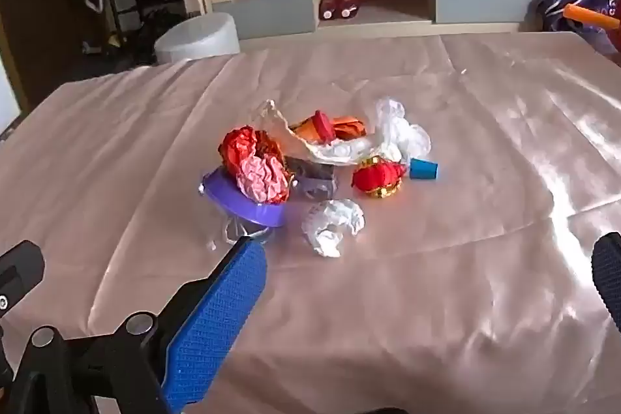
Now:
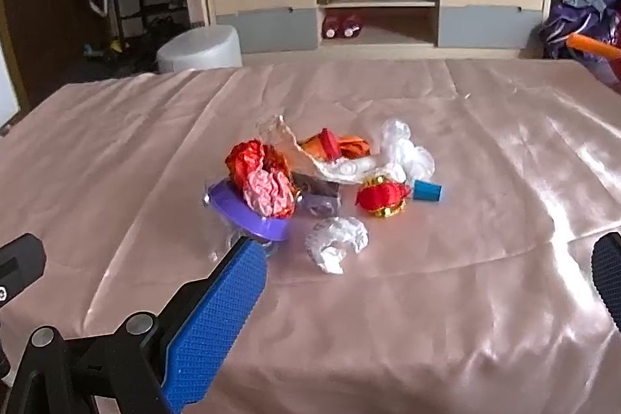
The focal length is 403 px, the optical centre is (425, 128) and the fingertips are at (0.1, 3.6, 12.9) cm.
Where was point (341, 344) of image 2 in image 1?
[339, 328]
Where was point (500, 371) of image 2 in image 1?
[501, 351]
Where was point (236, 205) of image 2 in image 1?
[231, 193]
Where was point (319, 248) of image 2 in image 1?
[315, 231]
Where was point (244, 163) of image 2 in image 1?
[236, 150]
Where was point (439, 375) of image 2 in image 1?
[440, 356]
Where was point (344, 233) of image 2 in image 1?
[340, 216]
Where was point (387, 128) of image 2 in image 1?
[381, 107]
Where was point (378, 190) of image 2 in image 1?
[373, 170]
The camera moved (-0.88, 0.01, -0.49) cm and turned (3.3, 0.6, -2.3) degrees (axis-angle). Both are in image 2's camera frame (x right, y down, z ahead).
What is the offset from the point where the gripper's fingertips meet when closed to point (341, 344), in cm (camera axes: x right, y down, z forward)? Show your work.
Match in image 1: (339, 328)
Lens distortion: noticeable, but triangulation still works here
Corrected for the turn = (339, 328) rotated by (-3.3, -0.6, 2.3) degrees = (323, 354)
Shift in x = 323 − 341 = -18 px
Pixels from centre = 323 − 425 = -102 px
Depth = (focal length × move right − pixels from centre × move ahead) / shift = (403 × (-0.88) − (-102) × (-0.49)) / (-18) = (-354.64 − 49.98) / (-18) = -404.62 / (-18) = 22.5 cm
Right of the camera ≈ -5.4 cm
Down from the camera ≈ 13.7 cm
From the fingertips = (right, down, depth) − fingertips = (-5.4, 13.7, 22.5) − (0.1, 3.6, 12.9) = (-5.5, 10.1, 9.6) cm
If I closed now, would that point be between the fingertips? no
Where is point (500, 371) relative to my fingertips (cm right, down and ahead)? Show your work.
Match in image 1: (501, 351)
Lens distortion: too large to triangulate
Depth by eye ≈ 23.2 cm
Right of the camera ≈ 5.0 cm
Down from the camera ≈ 16.4 cm
From the fingertips = (right, down, depth) − fingertips = (5.0, 16.4, 23.2) − (0.1, 3.6, 12.9) = (4.9, 12.8, 10.3) cm
If I closed now, would that point be between the fingertips? no
